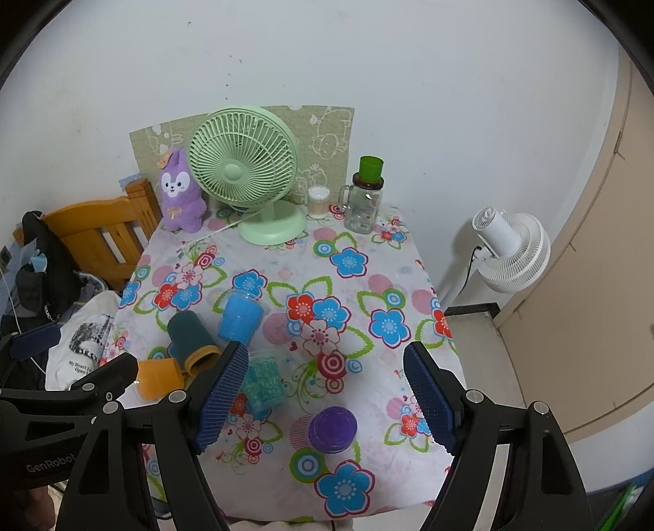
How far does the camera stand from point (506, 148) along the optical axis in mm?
557

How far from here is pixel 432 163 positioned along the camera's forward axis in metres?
0.620

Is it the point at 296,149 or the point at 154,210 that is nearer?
the point at 296,149

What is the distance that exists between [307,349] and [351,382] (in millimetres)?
93

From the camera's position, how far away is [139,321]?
0.416 metres

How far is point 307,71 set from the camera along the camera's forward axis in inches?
16.49

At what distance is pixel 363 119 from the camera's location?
0.522m

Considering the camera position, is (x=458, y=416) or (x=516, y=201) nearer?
(x=458, y=416)

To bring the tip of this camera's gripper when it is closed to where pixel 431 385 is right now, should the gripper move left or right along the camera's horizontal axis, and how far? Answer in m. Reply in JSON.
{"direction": "right", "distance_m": 0.039}

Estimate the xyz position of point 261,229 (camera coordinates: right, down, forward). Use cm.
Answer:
(-15.2, -11.8, 58.0)

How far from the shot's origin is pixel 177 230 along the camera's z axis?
23.69 inches

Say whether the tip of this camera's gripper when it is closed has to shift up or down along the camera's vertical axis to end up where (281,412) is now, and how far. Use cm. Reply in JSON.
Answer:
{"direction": "down", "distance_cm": 16.6}

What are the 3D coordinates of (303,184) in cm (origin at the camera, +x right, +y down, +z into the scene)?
(-6.0, -25.9, 65.2)

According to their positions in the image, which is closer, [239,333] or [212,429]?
[212,429]

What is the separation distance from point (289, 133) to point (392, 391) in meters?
0.454

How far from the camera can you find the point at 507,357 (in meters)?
1.153

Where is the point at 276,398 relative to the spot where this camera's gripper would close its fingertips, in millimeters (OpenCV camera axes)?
(-68, 126, 183)

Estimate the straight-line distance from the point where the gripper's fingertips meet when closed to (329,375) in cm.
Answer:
28.4

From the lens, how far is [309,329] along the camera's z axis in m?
0.438

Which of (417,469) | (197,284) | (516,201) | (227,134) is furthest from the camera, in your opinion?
(516,201)

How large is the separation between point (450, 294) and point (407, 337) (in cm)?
52.5

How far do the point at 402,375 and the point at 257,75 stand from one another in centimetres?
68.2

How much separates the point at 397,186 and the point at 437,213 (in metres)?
0.190

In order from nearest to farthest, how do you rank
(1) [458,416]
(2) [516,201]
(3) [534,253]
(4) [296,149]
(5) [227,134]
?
(1) [458,416], (5) [227,134], (4) [296,149], (3) [534,253], (2) [516,201]

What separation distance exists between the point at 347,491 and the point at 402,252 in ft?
1.680

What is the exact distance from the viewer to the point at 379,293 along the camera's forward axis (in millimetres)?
500

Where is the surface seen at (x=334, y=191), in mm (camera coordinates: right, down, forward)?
(28, -246, 678)
